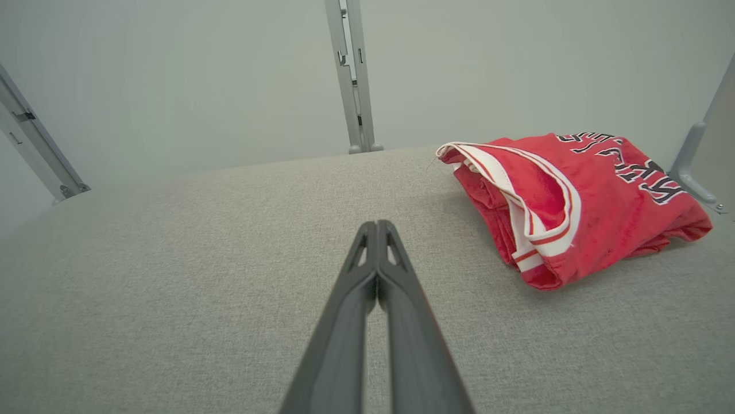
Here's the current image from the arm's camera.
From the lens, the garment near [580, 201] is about 22.7 cm away.
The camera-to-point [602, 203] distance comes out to 22.9 cm.
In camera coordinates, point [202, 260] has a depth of 31.1 cm.
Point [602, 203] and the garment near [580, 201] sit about 2.1 cm from each other.
